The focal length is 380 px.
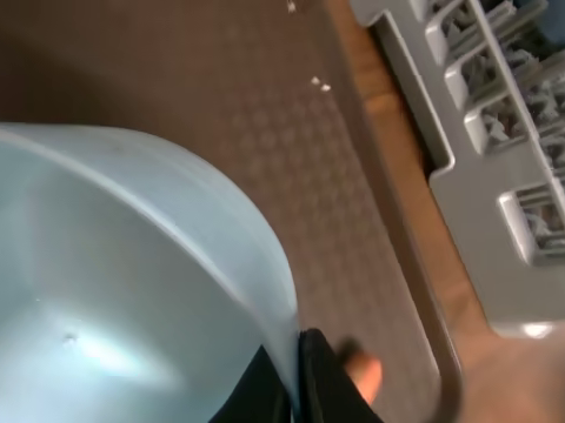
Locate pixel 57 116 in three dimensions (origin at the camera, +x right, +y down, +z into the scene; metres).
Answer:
(-0.137, -0.058, 0.234)

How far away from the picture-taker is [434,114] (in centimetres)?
31.8

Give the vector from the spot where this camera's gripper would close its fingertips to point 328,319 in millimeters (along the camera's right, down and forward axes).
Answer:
(33, 45, 185)

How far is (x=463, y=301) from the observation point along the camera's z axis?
33.7 cm

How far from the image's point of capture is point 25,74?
0.762 ft

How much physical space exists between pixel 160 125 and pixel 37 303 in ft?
0.50

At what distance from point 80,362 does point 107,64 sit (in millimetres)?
195

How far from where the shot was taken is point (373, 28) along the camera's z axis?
1.183 ft

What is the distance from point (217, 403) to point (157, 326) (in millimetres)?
38

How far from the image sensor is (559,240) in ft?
0.90

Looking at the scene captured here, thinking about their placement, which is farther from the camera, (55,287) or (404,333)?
(404,333)

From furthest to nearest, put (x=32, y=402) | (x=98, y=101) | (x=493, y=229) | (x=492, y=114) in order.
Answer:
1. (x=493, y=229)
2. (x=492, y=114)
3. (x=98, y=101)
4. (x=32, y=402)

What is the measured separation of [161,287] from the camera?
148 millimetres

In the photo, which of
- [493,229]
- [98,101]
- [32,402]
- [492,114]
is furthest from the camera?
[493,229]

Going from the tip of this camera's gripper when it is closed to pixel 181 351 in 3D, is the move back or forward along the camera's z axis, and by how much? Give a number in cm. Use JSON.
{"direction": "forward", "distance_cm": 5.3}

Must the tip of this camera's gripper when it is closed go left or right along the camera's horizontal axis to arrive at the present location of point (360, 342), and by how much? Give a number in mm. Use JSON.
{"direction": "right", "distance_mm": 58}

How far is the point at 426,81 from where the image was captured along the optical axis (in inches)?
12.41

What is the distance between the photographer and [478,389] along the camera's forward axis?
324mm

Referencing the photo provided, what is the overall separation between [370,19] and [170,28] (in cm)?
17.7

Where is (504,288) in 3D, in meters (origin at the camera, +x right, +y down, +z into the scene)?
(0.189, 0.066, 0.318)

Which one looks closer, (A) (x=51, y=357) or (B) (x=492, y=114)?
(A) (x=51, y=357)

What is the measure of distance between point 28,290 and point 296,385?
4.53 inches

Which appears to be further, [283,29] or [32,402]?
[283,29]

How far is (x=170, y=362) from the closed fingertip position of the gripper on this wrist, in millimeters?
73

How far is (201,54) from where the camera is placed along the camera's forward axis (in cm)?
28.3

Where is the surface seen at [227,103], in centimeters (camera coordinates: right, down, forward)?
(-4.0, -7.9, 28.3)

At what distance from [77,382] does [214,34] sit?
9.80 inches
